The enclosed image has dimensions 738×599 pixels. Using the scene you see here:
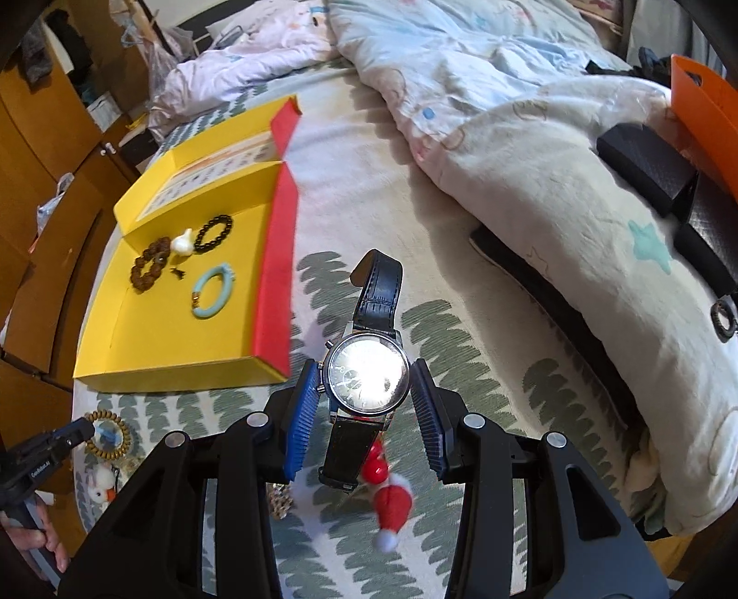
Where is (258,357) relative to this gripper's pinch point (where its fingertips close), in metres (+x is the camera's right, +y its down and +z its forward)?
(-0.072, 0.005, 0.051)

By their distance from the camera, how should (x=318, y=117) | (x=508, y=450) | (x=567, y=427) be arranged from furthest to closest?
1. (x=318, y=117)
2. (x=567, y=427)
3. (x=508, y=450)

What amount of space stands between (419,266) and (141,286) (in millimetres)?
382

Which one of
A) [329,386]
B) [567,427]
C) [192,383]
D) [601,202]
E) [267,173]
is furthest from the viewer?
[267,173]

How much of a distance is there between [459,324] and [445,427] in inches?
6.79

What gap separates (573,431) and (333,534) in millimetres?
213

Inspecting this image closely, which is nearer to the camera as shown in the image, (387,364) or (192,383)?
(387,364)

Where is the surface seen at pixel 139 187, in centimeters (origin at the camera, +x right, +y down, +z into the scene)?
(-42.9, -20.7, 38.9)

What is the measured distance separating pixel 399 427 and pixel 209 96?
0.948m

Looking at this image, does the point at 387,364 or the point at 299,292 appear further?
the point at 299,292

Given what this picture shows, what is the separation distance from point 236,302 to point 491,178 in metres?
0.273

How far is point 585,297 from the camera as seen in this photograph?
15.7cm

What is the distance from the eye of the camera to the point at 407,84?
339mm

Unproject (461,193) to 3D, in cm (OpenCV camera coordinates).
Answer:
(9.7, -10.3, 26.4)

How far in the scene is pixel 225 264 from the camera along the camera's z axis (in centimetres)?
28.5

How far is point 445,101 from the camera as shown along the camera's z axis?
0.304m

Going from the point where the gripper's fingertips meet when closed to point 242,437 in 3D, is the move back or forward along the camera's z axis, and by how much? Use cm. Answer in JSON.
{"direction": "back", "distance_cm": 6.1}

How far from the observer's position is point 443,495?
6.57 inches

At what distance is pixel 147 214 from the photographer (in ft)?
1.204

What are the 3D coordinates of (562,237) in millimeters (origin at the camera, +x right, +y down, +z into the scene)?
(141, -42, 165)

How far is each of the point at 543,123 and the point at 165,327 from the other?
1.543 ft

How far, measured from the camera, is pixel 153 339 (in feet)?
0.915

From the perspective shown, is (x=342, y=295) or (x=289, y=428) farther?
(x=342, y=295)

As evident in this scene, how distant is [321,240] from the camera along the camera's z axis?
0.305 metres

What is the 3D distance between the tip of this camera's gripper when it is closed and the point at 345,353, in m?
0.022

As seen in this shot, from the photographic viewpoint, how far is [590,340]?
18.9cm

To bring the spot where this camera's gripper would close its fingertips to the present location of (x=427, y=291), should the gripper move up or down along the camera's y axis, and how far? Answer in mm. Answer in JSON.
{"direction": "up", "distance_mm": 41}
